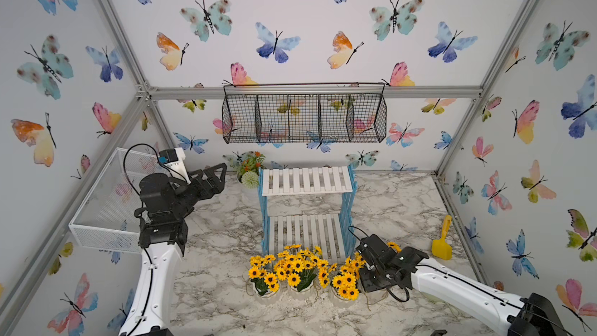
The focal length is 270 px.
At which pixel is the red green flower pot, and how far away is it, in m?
(247, 176), 0.993 m
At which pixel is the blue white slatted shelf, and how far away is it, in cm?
(313, 208), 111.4 cm
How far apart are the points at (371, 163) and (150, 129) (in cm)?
92.6
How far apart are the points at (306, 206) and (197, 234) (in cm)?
43.9
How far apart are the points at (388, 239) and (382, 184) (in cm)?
28.2
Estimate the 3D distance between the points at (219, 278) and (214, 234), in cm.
18.3
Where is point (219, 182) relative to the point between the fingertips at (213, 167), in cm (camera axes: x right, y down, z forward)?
3.5, 4.5, -5.5
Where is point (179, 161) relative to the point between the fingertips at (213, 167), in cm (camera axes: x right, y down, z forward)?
-4.8, -0.3, -10.0
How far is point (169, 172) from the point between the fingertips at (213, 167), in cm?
13.4
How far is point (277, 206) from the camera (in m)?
1.118
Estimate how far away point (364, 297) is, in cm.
87.9
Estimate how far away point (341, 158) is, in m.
1.218
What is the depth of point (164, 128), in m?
1.060
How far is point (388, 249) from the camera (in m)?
0.659
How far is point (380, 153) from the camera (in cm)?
120.2
